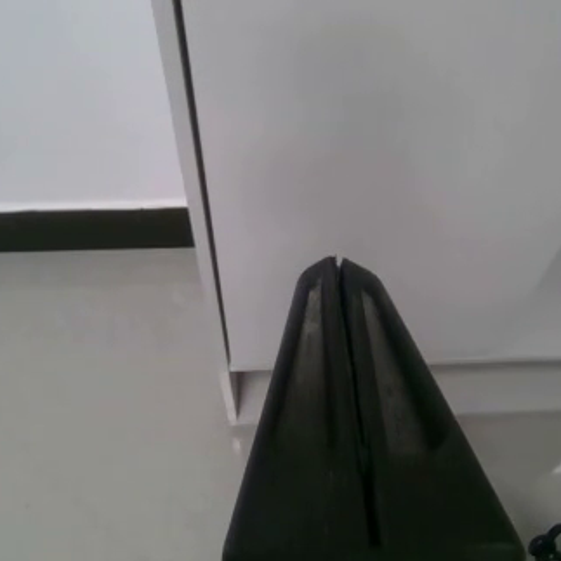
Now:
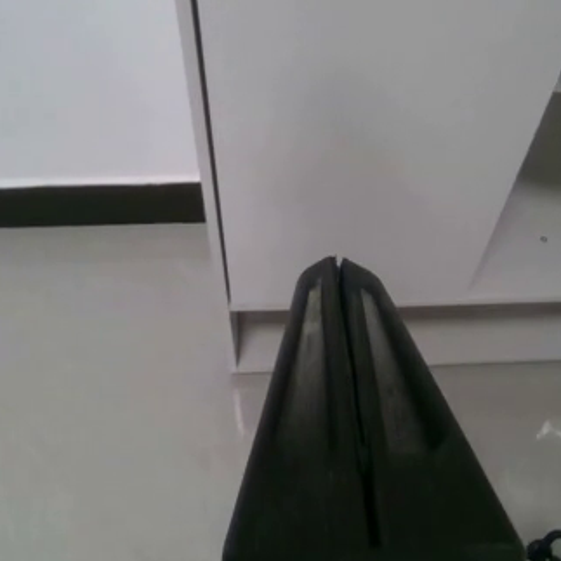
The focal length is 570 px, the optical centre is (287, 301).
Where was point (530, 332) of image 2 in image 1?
[556, 379]
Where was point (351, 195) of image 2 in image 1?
[366, 257]
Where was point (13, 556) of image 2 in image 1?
out of view
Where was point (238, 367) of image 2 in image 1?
[238, 418]
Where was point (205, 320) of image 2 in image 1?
[200, 356]
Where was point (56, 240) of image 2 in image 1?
[41, 267]
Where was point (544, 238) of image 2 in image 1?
out of view
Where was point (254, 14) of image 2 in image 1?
[254, 67]
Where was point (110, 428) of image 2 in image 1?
[96, 483]
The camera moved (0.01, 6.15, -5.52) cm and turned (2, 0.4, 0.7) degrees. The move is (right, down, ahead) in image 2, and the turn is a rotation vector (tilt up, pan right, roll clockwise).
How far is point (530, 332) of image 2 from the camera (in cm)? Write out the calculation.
In image 1: (556, 379)
Lens distortion: small
With the camera's turn undone = (556, 379) rotated by (-2, -0.4, -0.7) degrees = (554, 396)
Disparity in y = 396 − 332 = 64 px
Pixels from centre = 396 − 301 = 95 px
Depth = (focal length × move down − pixels from centre × move ahead) ÷ disparity = (570 × 6.15 − 95 × (-5.52)) ÷ 64 = (3505.5 − (-524.4)) ÷ 64 = 4029.9 ÷ 64 = 63.0 cm
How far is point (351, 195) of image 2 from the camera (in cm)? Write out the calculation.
In image 1: (366, 257)
Lens distortion: small
With the camera's turn undone = (366, 257) rotated by (-2, -0.4, -0.7) degrees = (361, 276)
Disparity in y = 276 − 195 = 81 px
Pixels from centre = 276 − 301 = -25 px
Depth = (focal length × move down − pixels from centre × move ahead) ÷ disparity = (570 × 6.15 − (-25) × (-5.52)) ÷ 81 = (3505.5 − 138) ÷ 81 = 3367.5 ÷ 81 = 41.6 cm
